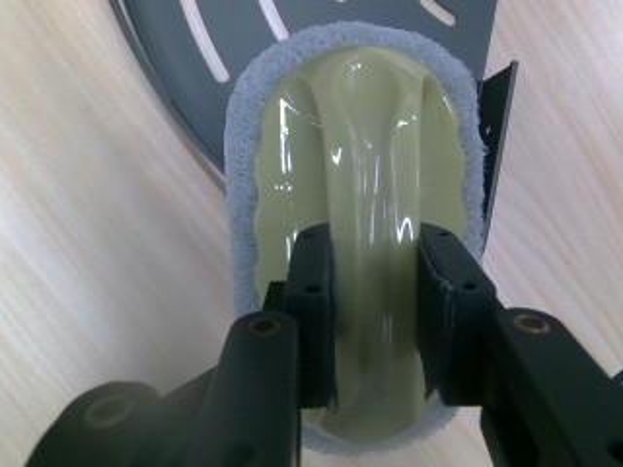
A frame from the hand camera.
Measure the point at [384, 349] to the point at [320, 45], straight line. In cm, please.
Around 7.7 centimetres.
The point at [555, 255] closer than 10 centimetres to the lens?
No.
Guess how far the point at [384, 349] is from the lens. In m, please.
Its depth is about 0.093 metres.
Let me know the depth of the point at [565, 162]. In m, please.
Somewhere near 0.257 metres.
